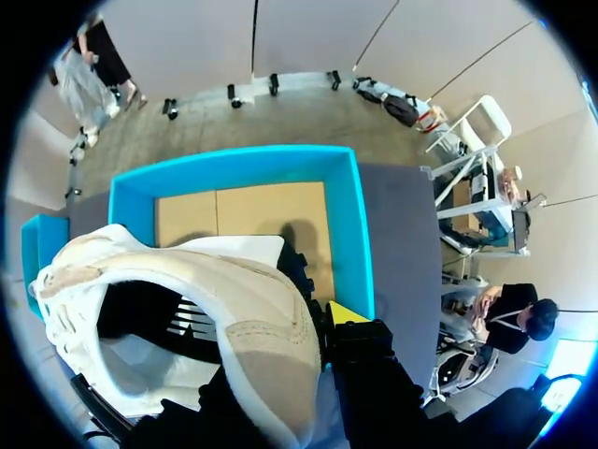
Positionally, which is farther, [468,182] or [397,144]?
[397,144]

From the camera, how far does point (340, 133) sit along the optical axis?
1276 millimetres

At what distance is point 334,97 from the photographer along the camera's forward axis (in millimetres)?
1297

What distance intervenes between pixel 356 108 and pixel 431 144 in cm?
80.7

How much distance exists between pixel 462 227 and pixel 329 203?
1.017 m

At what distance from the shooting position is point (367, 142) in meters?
1.319

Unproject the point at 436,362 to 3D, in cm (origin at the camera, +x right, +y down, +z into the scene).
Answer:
(73.9, 78.0, 78.9)

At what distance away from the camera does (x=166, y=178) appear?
23.5 cm

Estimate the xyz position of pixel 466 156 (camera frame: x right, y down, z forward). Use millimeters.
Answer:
(990, -470, 903)

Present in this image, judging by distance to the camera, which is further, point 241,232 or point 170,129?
point 170,129

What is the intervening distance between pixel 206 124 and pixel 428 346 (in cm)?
163.2

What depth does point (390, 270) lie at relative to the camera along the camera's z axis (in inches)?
16.21

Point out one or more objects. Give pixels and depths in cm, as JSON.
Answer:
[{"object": "box", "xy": [355, 235], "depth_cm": 27.0}]

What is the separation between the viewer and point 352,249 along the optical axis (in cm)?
28.5

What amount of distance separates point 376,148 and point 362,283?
1.339m

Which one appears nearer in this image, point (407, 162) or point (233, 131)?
point (233, 131)

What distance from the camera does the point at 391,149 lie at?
1365mm

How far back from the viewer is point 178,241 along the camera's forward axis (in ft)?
1.031
